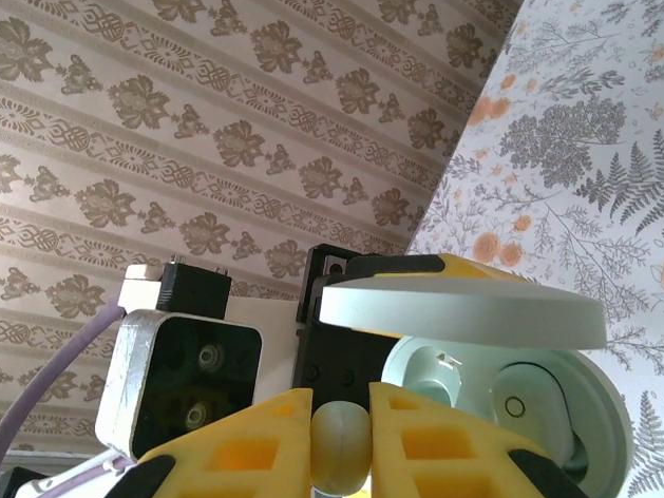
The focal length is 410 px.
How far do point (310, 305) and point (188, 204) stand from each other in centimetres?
48.0

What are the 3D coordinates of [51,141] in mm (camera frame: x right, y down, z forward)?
(-349, -133, 509)

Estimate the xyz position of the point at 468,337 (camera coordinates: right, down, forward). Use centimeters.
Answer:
(2.1, 1.4, 6.4)

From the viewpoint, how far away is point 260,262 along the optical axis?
2.155 feet

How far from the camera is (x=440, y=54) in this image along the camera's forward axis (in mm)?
649

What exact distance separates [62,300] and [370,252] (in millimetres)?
472

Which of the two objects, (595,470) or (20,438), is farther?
(20,438)

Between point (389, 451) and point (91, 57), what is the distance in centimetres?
58.8

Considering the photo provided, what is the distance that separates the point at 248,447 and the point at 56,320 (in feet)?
2.073

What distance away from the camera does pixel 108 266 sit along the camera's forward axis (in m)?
0.579

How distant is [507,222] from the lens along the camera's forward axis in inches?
19.73

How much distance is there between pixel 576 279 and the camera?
15.94 inches

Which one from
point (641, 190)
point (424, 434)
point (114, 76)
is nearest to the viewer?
point (424, 434)

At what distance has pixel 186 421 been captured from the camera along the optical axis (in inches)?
4.75

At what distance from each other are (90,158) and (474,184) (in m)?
0.512

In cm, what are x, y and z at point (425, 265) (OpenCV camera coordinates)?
(2.9, 0.5, 12.6)

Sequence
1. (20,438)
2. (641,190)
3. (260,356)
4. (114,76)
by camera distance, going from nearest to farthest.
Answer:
(260,356) < (641,190) < (114,76) < (20,438)

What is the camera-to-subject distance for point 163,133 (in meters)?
0.549

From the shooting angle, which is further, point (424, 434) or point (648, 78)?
point (648, 78)

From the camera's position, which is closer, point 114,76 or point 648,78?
point 648,78

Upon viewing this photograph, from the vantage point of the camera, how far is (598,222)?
40.2cm

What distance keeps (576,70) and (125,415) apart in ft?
1.836

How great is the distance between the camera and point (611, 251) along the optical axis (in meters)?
0.383
